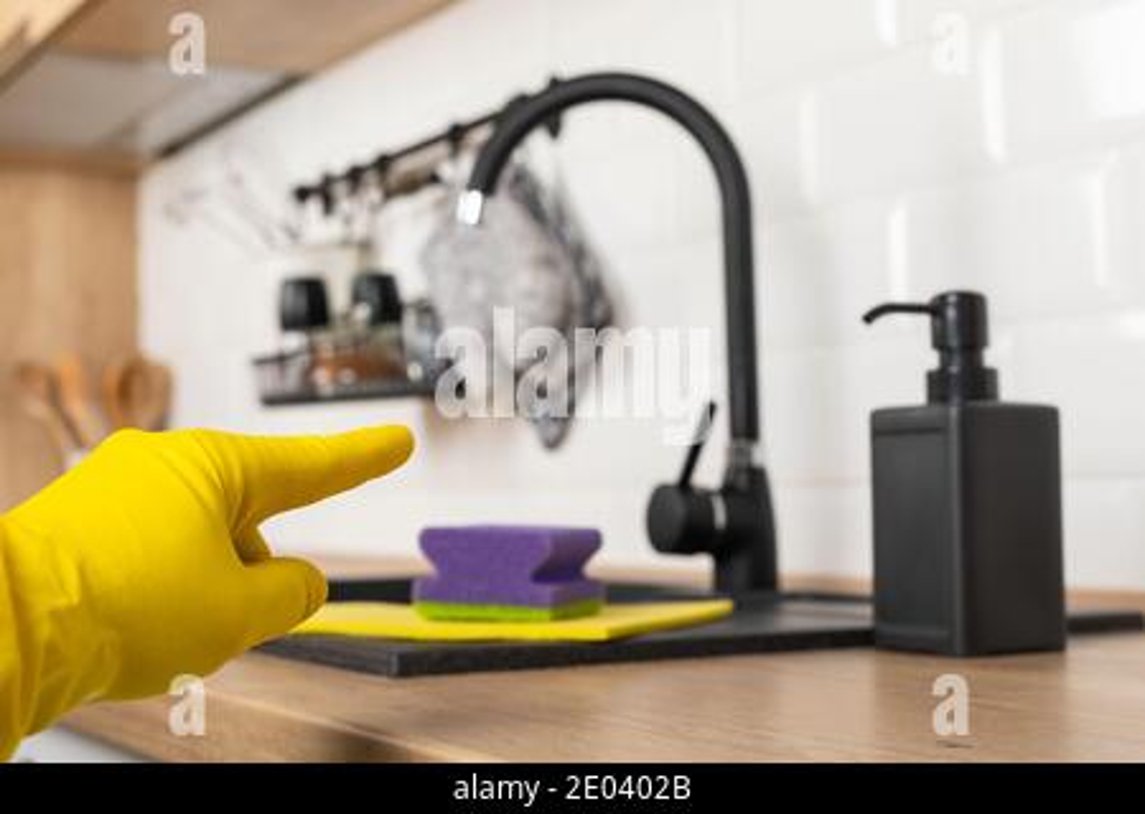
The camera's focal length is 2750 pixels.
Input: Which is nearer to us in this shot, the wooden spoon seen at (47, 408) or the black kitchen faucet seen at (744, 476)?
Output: The black kitchen faucet sits closer.
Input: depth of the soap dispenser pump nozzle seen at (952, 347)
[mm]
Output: Close to 1502 mm.
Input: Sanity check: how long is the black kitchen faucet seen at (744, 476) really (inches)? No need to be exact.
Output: Probably 14 in.
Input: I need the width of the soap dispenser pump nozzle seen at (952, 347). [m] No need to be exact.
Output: Something like 0.04 m.
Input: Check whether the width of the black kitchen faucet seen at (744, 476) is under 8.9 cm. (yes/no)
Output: No.
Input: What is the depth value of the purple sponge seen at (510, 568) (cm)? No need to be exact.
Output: It's 151 cm away.
